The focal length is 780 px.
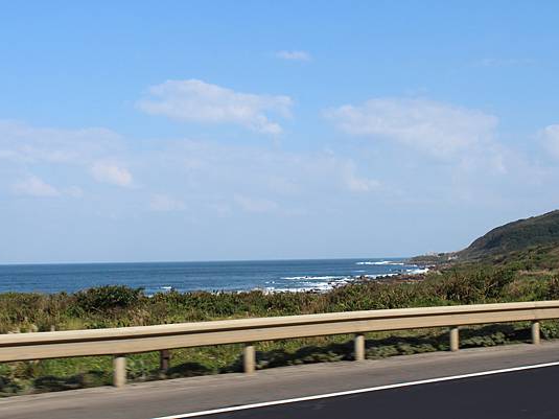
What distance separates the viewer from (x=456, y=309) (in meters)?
13.5

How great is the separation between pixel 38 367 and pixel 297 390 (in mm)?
4104

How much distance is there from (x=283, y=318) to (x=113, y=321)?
8.08 metres

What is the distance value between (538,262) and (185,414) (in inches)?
1899

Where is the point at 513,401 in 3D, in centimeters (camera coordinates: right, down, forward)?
(272, 223, 905)

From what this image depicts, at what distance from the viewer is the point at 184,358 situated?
1402 cm

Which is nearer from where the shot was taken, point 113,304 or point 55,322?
point 55,322

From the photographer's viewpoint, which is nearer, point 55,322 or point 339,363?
point 339,363

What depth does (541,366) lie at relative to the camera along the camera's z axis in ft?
39.3

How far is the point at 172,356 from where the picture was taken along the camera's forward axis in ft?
46.2

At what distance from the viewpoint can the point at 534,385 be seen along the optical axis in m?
10.2

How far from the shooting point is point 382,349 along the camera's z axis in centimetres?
1309

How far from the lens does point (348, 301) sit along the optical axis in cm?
2325

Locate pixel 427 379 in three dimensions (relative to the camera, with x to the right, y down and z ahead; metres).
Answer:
(2.04, 2.35, 10.73)

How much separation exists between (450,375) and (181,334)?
3.87 meters

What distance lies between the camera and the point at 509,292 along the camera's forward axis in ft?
85.1

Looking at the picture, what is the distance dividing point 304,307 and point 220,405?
47.4ft

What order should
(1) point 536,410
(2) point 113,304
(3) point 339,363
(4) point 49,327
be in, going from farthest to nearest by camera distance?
(2) point 113,304, (4) point 49,327, (3) point 339,363, (1) point 536,410

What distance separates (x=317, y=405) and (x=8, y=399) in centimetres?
369

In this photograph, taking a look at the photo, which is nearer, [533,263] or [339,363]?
[339,363]

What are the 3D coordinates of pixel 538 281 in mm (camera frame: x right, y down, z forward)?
(10419, 2900, 31321)

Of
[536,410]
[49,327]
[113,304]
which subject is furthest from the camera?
[113,304]

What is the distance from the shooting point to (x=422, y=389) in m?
9.96
